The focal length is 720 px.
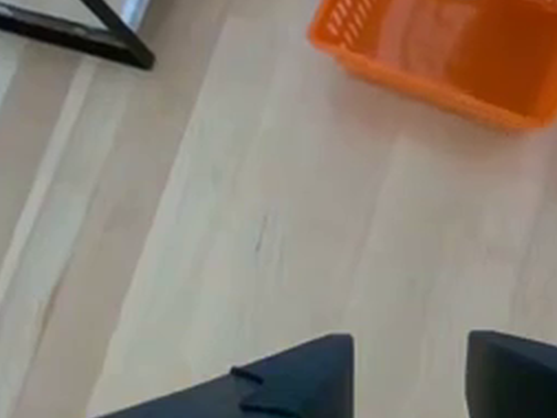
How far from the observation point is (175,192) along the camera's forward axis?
1.629 ft

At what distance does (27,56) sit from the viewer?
1.787 ft

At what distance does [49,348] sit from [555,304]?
1.091 feet

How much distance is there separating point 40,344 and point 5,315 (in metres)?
0.033

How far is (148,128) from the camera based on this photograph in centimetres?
51.3

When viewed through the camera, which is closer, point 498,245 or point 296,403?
point 296,403

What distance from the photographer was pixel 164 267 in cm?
48.3

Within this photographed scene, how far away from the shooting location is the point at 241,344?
46.1 centimetres

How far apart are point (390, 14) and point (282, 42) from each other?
0.259ft

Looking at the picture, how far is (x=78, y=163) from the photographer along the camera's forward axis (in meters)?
0.514

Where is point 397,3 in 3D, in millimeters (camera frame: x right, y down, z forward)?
(85, -145, 504)

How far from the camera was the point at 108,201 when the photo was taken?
0.503 metres

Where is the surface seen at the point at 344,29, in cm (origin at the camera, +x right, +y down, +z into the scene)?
(4.5, -12.0, 48.3)

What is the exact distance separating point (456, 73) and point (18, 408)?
0.368 metres

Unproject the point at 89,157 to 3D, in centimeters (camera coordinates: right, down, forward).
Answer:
(-13.2, -3.6, 51.4)

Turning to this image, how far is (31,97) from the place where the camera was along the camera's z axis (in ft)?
1.754

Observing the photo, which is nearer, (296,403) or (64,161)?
(296,403)

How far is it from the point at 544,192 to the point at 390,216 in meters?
0.103

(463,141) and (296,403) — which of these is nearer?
(296,403)

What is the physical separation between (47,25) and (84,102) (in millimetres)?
58

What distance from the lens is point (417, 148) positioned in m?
0.478
